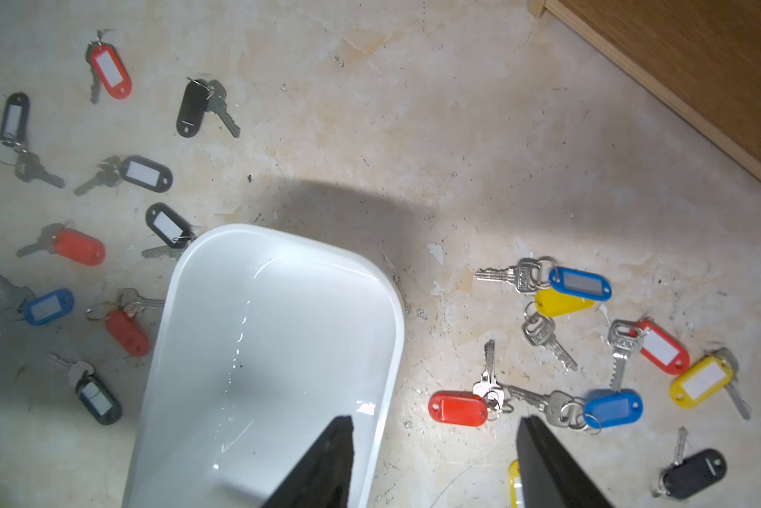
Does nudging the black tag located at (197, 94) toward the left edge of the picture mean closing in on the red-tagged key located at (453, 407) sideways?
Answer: no
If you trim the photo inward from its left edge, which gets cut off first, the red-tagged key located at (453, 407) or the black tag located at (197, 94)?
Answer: the black tag
